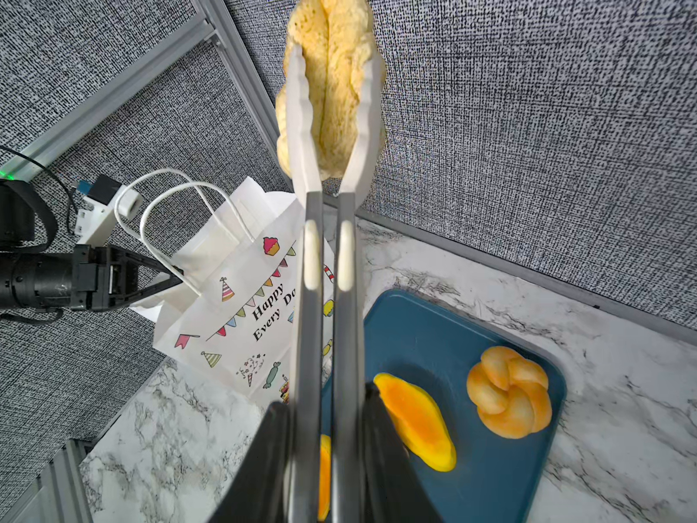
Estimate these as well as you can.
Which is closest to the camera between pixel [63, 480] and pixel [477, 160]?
Pixel [477, 160]
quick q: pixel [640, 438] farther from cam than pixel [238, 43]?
No
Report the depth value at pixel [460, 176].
46.7 cm
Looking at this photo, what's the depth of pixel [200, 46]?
50.1 cm
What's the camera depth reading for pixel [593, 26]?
26.3 cm
